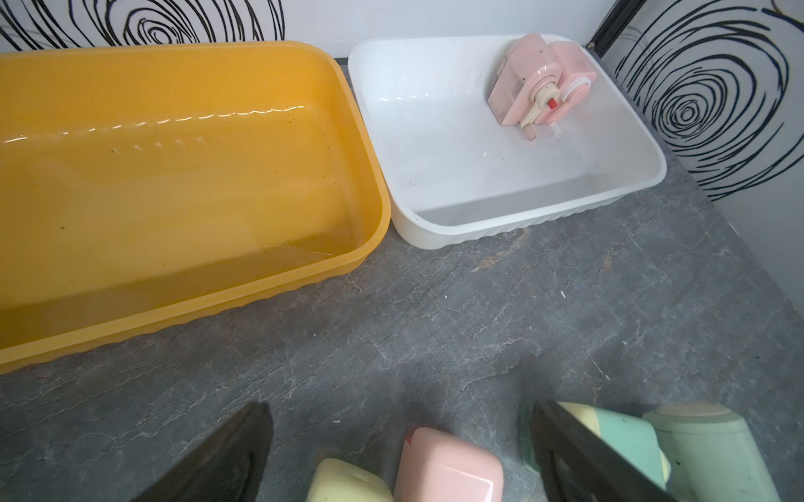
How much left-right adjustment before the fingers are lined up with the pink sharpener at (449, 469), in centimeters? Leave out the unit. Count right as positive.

+3.1

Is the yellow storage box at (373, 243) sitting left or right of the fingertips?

left

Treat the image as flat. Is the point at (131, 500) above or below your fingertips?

below

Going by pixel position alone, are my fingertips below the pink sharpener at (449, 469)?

no

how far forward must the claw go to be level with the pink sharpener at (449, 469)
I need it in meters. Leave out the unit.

0.037

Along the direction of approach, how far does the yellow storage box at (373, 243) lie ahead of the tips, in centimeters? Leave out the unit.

14.5

